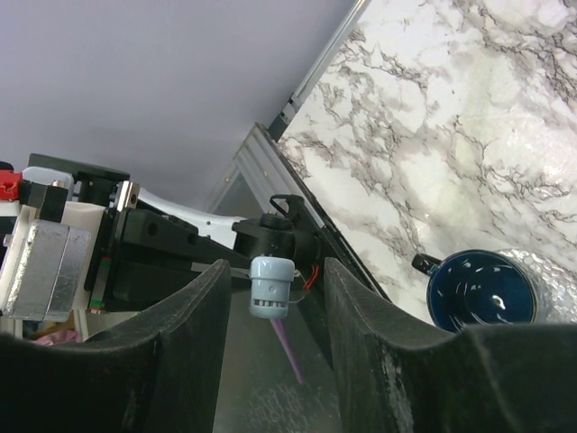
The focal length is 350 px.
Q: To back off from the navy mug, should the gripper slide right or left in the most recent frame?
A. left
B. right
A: A.
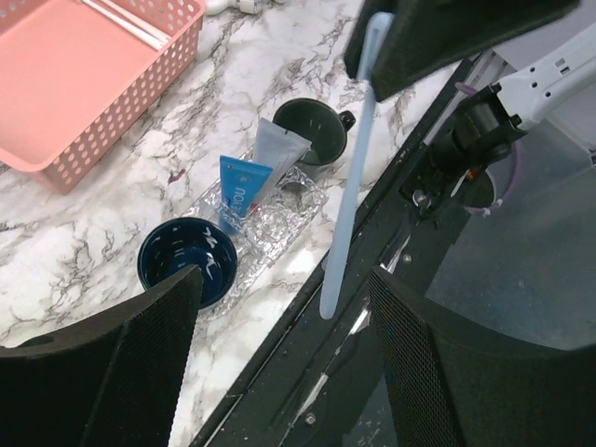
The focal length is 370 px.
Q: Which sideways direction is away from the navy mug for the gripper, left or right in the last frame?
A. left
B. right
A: B.
